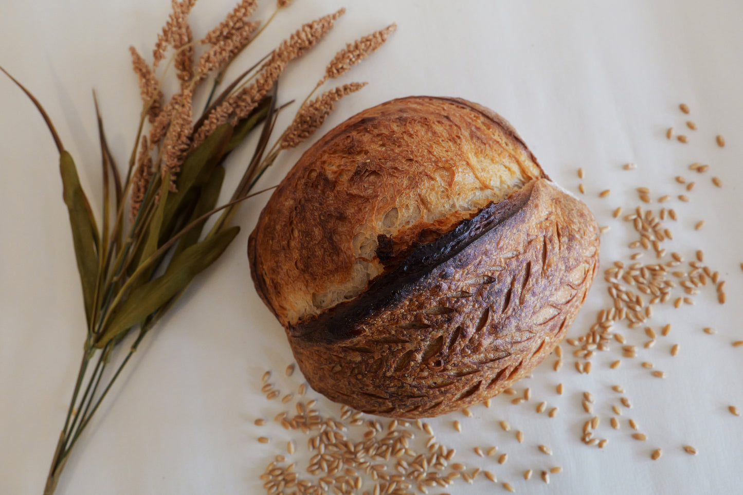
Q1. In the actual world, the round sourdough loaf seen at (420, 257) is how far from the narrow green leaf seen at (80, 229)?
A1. ~24.4 cm

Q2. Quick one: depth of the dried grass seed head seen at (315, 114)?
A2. ~35.8 cm

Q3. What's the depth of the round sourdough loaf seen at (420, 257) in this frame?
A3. ~26.6 cm

